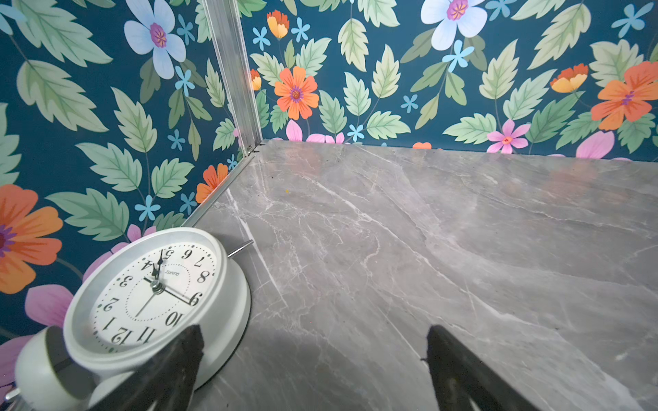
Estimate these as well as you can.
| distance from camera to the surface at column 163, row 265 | 18.1 centimeters |
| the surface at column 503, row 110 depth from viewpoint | 36.9 centimeters |
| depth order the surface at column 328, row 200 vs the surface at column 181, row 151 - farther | the surface at column 181, row 151 |
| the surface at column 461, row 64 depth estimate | 35.1 centimeters |
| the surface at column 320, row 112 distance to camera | 44.8 centimeters |
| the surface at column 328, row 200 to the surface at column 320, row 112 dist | 21.7 centimeters |
